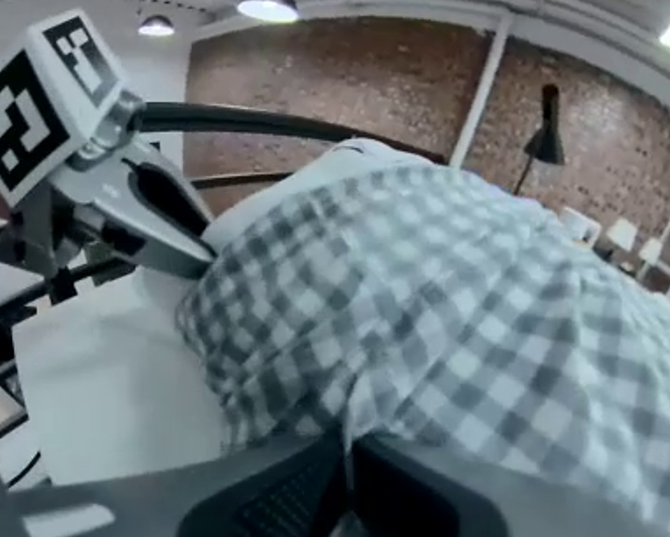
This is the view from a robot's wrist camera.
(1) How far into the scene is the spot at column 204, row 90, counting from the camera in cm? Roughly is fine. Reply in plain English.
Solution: Somewhere near 471cm.
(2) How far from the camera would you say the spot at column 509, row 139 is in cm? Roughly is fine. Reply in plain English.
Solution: Its depth is about 220cm.
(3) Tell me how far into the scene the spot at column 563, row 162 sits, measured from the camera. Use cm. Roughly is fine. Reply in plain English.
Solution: That's 64cm.
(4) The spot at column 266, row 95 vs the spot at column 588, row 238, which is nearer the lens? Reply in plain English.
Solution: The spot at column 588, row 238 is nearer the lens.
